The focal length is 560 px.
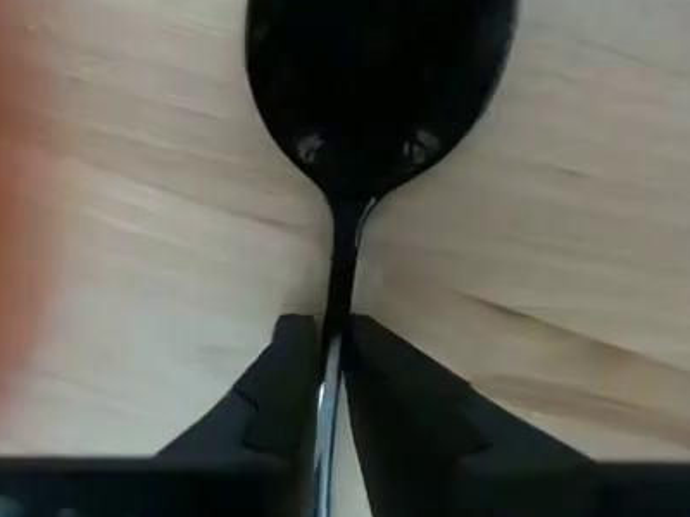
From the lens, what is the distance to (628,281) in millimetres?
99

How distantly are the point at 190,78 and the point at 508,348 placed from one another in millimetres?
71

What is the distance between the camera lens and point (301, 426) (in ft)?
0.21

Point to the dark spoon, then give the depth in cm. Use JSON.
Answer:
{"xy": [382, 42], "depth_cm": 8.1}

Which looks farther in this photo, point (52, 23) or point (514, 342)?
point (514, 342)

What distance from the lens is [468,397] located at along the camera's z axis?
0.07 meters

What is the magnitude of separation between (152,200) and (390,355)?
4.6 centimetres

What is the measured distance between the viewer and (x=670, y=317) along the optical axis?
0.10 meters

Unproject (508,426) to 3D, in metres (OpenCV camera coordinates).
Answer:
(0.018, 0.019, 0.065)

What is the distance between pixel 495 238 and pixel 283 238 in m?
0.03

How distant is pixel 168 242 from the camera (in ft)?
0.31

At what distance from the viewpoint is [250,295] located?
0.10m

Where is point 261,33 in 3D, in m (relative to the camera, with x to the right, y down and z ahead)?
(-0.012, -0.033, 0.081)

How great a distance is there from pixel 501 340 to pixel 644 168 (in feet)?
0.12

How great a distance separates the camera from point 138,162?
0.287 ft

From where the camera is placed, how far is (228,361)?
0.10 meters

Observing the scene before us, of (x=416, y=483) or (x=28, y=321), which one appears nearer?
(x=416, y=483)
